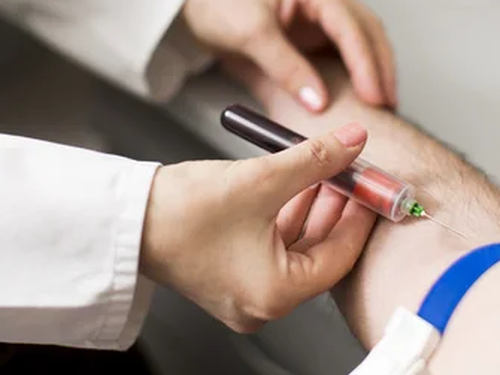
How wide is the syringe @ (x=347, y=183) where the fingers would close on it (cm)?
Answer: 1.6
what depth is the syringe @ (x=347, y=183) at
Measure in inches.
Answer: 23.6
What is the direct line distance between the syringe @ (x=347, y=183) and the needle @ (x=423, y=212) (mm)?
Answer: 37
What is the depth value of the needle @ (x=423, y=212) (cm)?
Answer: 61.2
